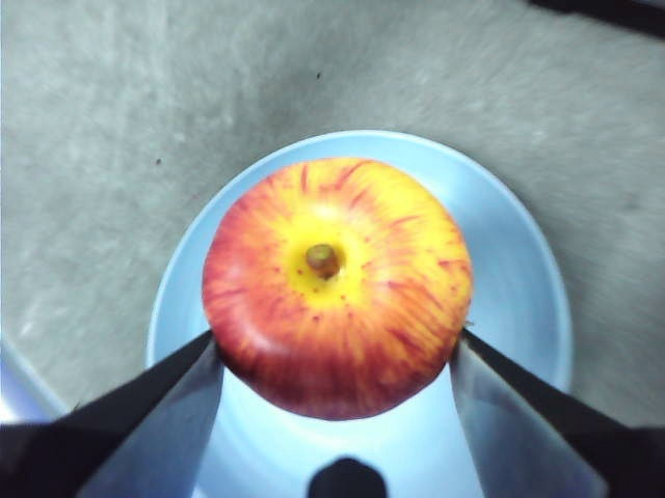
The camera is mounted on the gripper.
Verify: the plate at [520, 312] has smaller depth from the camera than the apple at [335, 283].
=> No
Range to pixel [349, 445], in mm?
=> 222 mm
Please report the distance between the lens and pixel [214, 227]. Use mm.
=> 271 mm
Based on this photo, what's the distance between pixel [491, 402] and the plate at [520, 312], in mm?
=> 126 mm
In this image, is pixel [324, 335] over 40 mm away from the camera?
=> Yes
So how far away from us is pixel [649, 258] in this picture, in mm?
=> 210 mm
